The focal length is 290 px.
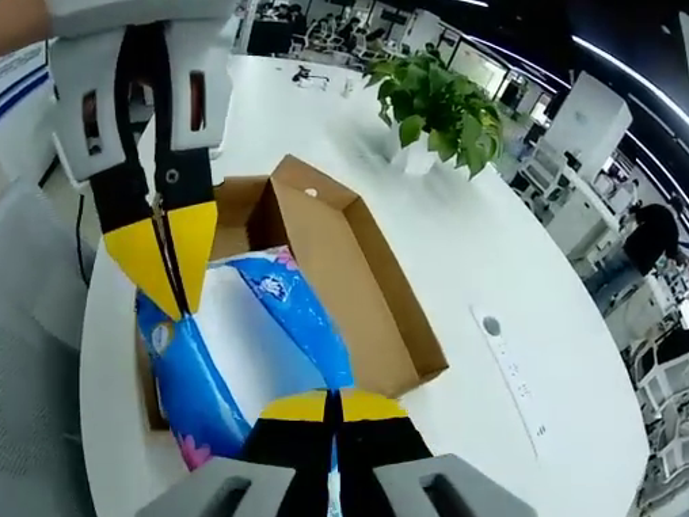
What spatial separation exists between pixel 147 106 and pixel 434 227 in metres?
2.68

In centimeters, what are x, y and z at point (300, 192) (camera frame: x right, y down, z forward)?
(-6.3, -9.7, 40.3)

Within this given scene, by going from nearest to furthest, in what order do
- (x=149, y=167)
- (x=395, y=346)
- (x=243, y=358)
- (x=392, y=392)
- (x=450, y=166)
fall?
(x=243, y=358), (x=392, y=392), (x=395, y=346), (x=149, y=167), (x=450, y=166)

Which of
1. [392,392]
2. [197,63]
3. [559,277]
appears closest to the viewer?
[197,63]

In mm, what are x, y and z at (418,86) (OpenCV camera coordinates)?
(151, -346, 486)

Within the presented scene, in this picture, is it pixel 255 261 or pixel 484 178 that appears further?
pixel 484 178

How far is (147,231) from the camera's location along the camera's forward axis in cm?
8.7

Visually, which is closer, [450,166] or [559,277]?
[559,277]

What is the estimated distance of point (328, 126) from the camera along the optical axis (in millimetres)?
754

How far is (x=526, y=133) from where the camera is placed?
161.44 inches

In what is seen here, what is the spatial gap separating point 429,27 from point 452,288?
702.5cm

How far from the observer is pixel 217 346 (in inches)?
4.48

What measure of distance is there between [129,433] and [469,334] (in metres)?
0.47

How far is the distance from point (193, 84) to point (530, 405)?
0.55 metres

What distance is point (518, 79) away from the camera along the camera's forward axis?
4333 mm

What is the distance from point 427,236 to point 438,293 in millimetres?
136

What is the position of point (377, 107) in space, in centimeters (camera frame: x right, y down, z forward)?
(13.9, -61.2, 104.3)

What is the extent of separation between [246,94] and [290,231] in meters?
0.74

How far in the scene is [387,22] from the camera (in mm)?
4691

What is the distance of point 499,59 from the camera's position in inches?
172.87

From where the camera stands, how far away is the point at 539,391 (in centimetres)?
37.2

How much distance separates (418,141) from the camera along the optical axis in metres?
0.63

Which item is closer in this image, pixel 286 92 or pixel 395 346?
pixel 395 346
